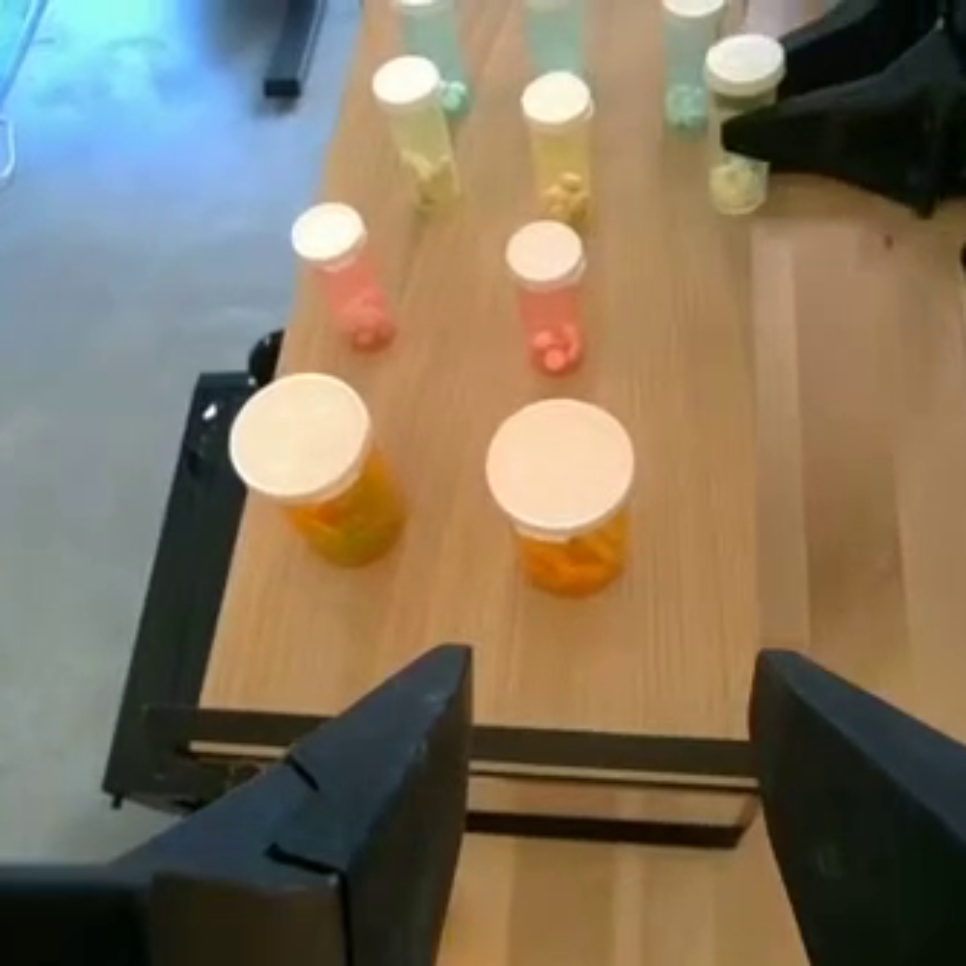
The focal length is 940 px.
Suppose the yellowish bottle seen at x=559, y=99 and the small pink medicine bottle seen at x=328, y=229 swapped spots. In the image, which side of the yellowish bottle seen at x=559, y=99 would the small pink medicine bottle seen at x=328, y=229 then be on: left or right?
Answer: right
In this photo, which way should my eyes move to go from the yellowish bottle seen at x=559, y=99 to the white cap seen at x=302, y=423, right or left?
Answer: left
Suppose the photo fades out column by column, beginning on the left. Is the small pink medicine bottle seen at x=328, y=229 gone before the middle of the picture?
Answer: yes
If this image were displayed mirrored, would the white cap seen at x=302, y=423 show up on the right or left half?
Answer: right
